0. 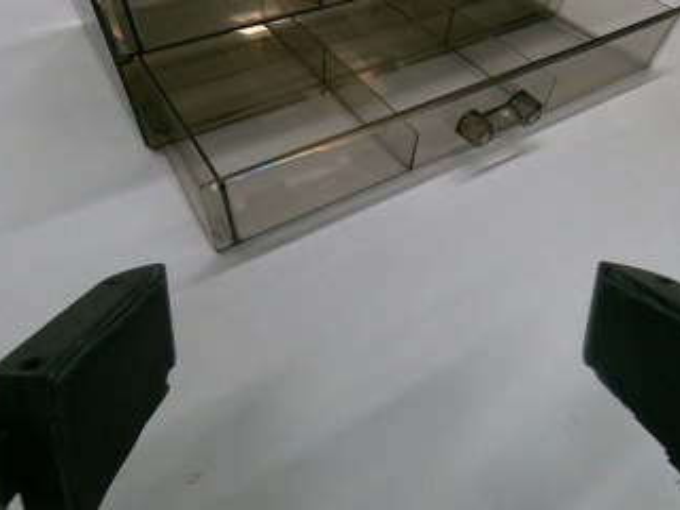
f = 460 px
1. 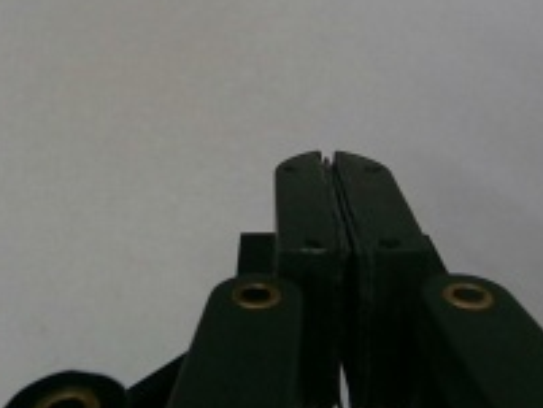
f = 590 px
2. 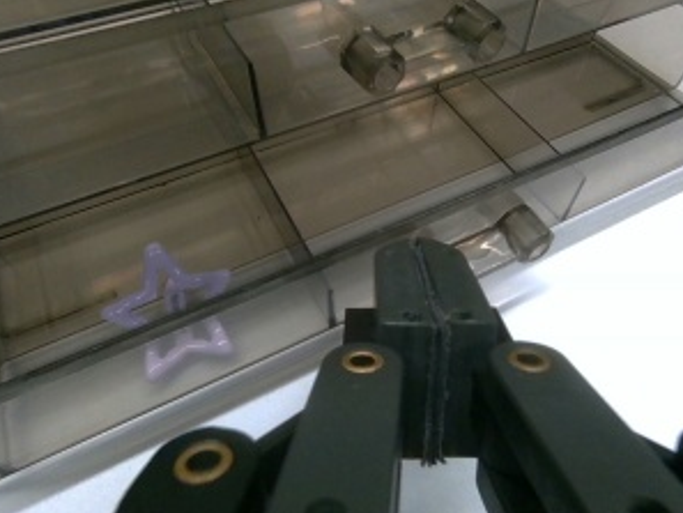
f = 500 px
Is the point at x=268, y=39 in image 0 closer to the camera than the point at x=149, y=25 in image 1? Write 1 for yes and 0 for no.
1

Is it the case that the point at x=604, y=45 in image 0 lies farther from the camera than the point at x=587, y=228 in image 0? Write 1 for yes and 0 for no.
1

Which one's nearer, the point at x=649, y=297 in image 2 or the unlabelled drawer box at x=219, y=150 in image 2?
The unlabelled drawer box at x=219, y=150 in image 2

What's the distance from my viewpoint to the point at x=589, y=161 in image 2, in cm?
12.5cm

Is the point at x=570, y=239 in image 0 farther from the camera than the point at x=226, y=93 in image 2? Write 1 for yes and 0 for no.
1

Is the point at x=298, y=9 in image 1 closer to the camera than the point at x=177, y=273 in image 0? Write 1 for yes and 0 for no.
0

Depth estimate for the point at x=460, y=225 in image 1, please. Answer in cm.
15.6cm

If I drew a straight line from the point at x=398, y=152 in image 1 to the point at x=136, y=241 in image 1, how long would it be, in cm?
8.0cm

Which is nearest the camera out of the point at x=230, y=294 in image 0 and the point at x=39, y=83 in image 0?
The point at x=230, y=294 in image 0

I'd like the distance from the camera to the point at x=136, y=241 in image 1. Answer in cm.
17.1cm

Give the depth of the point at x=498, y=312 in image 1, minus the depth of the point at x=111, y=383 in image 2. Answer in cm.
-2.7cm

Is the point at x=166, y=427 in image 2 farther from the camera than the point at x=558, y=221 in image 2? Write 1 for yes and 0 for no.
0

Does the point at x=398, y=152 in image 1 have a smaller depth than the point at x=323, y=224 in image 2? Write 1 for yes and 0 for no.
0

